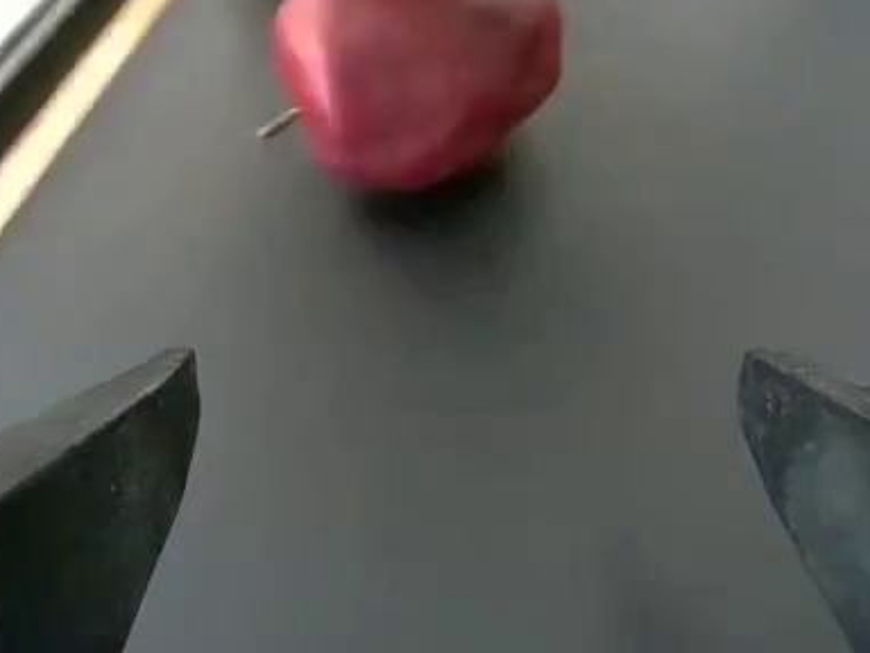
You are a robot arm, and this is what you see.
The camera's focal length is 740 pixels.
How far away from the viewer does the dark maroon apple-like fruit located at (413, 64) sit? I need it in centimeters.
~17.9 cm
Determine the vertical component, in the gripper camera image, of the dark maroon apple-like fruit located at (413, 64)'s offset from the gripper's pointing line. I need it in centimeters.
3.7 cm up
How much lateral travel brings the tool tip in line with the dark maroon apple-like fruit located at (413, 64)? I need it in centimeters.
0.9 cm left
